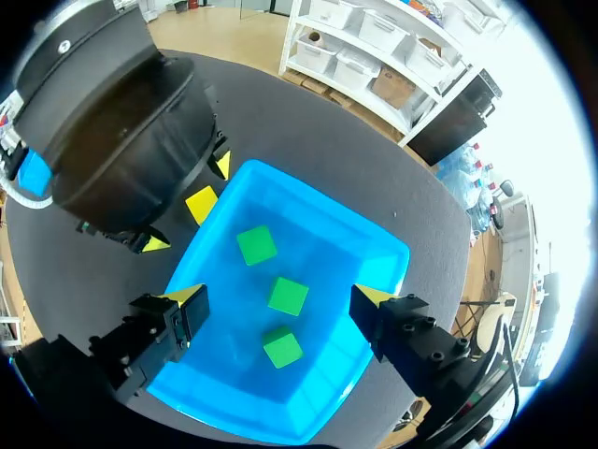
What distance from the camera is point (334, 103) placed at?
0.935ft

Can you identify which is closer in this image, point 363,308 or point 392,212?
point 363,308

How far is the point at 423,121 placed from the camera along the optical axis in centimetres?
97.6

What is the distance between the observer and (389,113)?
111.9 centimetres

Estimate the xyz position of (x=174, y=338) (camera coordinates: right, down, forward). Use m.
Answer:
(-0.046, 0.049, 0.060)

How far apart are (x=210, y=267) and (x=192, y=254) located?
0.065m

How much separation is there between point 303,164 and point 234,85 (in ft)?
0.617

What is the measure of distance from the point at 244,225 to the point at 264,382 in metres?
0.177

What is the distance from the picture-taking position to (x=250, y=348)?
0.556 ft

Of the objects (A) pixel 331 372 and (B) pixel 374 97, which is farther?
(B) pixel 374 97

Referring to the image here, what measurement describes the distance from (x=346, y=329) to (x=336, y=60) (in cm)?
153.4

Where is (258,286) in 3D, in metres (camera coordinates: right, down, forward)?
(-0.029, 0.068, 0.189)

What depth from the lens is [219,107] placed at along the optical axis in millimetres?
249

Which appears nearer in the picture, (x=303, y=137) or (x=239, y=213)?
(x=239, y=213)

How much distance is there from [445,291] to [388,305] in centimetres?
27.8

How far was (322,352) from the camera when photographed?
17.5 centimetres

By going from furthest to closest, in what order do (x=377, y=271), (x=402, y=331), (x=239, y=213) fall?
(x=239, y=213)
(x=377, y=271)
(x=402, y=331)

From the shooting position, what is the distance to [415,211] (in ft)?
0.832

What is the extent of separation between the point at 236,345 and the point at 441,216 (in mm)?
356

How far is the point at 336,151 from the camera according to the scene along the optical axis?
0.256m

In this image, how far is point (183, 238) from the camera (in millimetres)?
195

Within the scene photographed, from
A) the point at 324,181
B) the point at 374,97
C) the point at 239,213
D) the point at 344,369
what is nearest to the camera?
the point at 344,369

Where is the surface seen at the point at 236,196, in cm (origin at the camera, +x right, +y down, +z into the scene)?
(-4.0, -1.7, 15.3)
